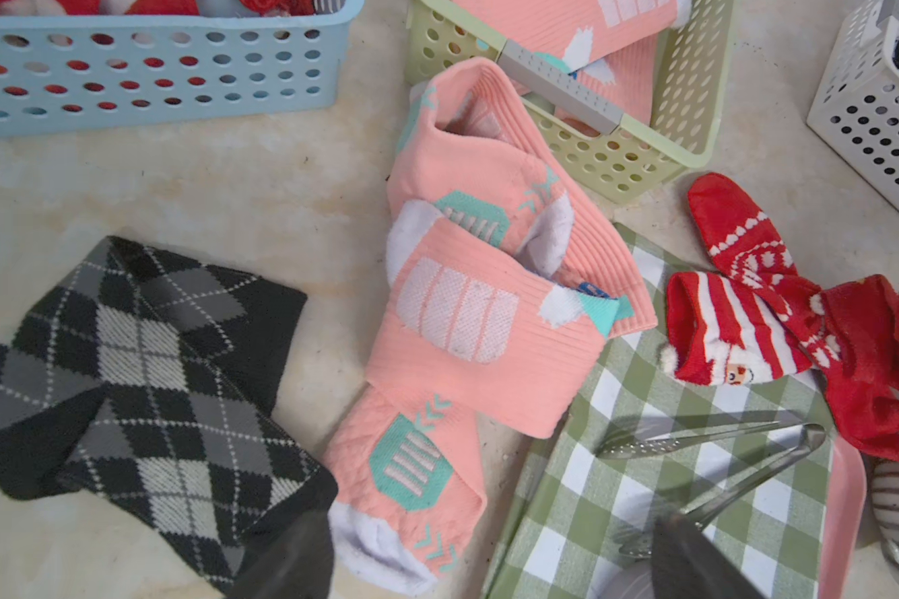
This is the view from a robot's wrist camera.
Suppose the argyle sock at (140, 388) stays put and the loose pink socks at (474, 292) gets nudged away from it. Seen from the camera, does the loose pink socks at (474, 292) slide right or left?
right

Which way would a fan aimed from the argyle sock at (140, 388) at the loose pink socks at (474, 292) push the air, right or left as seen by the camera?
right

